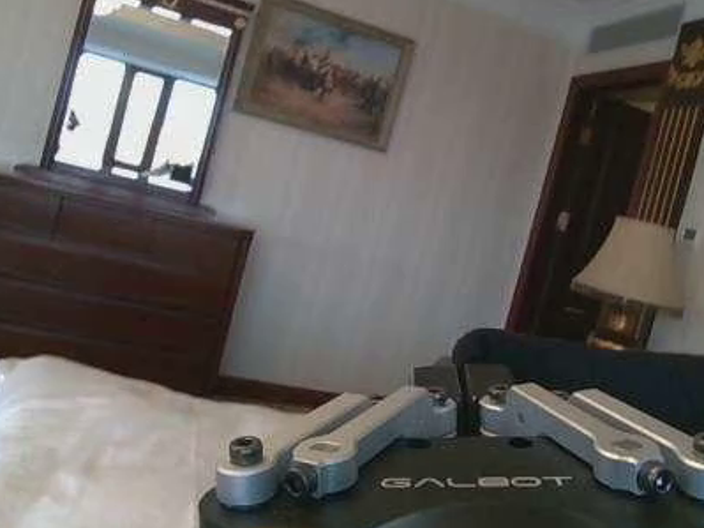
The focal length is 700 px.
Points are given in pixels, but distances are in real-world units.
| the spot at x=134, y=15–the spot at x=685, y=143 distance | 2.47 m |
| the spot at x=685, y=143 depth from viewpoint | 2.76 m |
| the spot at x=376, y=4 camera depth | 3.46 m |
